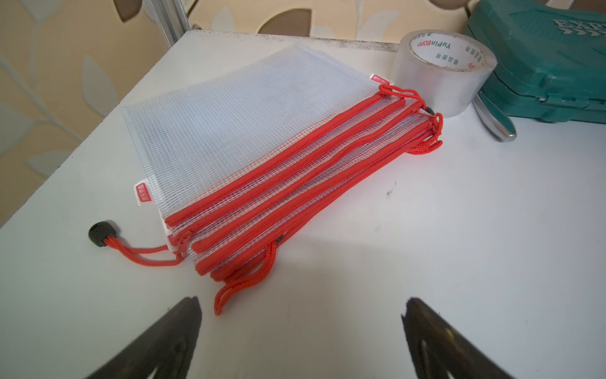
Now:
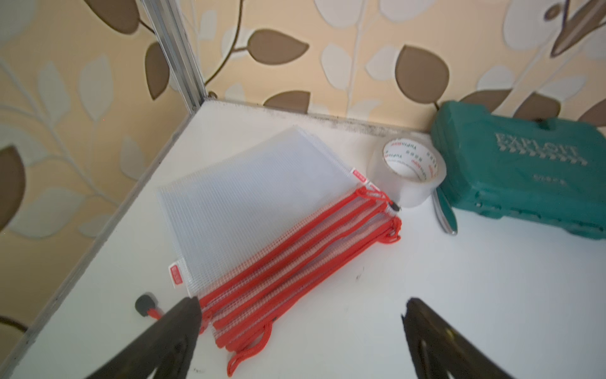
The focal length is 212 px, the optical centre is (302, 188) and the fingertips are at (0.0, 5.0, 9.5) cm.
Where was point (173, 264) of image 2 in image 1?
[140, 182]
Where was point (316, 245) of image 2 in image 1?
[331, 152]
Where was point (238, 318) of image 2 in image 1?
[227, 238]
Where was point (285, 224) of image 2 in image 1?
[287, 132]
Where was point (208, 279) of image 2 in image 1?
[186, 195]
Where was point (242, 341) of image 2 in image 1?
[233, 267]
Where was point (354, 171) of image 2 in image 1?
[373, 77]
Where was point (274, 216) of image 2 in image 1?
[272, 125]
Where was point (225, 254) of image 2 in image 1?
[209, 168]
